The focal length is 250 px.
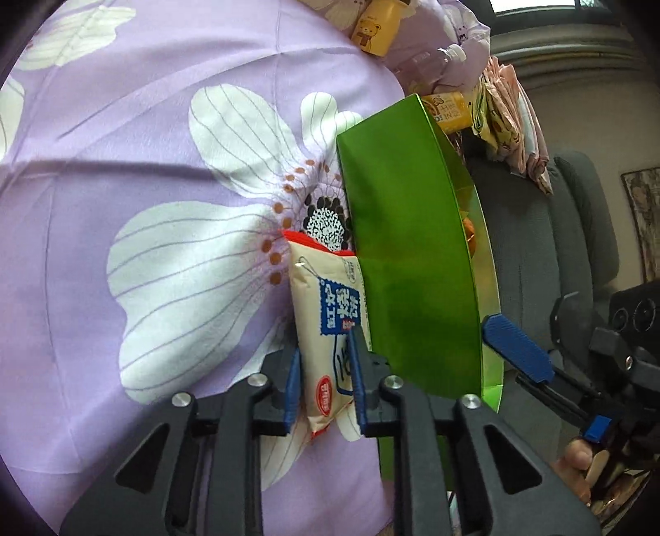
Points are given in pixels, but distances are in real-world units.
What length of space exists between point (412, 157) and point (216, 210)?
0.115 metres

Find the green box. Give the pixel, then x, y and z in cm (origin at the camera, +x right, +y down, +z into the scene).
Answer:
[412, 247], at (4.7, -1.3, 14.0)

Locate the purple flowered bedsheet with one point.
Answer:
(144, 164)

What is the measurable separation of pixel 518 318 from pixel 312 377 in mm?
723

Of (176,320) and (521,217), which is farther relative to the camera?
(521,217)

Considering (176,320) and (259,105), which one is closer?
(176,320)

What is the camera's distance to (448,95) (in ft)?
1.266

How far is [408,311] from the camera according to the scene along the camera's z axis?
14.1 cm

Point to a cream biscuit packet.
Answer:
(325, 330)

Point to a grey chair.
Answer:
(556,247)

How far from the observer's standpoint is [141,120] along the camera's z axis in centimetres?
7.6

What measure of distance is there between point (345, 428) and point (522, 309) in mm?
693

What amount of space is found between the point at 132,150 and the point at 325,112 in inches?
6.01

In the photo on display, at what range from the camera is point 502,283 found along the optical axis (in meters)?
0.588

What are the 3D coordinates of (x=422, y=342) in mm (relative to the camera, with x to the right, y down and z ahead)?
(53, 41, 134)

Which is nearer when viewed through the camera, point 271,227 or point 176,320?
point 176,320

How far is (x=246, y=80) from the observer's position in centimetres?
12.2

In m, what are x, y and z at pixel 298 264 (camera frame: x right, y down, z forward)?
(-0.014, -0.002, 0.106)

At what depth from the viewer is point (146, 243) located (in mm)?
78

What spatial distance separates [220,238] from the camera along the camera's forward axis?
0.102 metres

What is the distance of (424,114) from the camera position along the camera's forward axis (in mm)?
131
